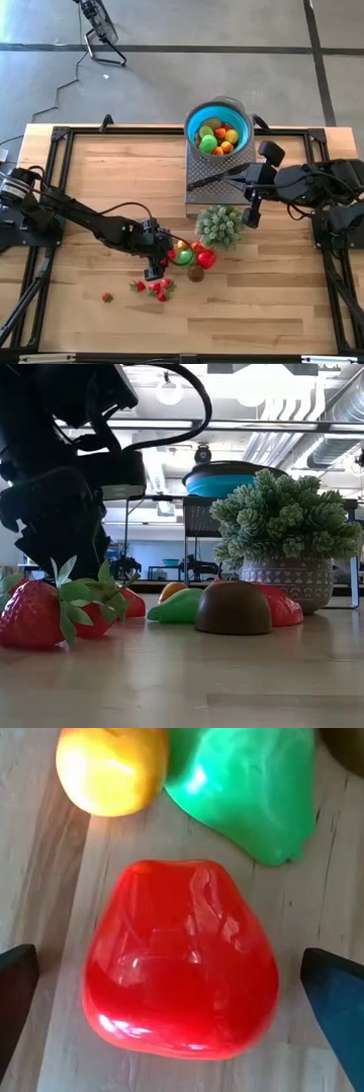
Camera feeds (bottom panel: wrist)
If the end effector should aim straight at the green fruit at (250, 775), what in-plane move is needed? A rough figure will do.
Needs 2cm to the right and 6cm up to point at the green fruit at (250, 775).

Find the gripper-frame vertical offset from the pointing axis to the yellow-orange fruit at (111, 759). A rough figure will do.
6cm up relative to the gripper axis.

In this image, how far are the gripper's fingertips from the glossy red fruit at (181, 957)? A rough figure will do.
Roughly 2cm.

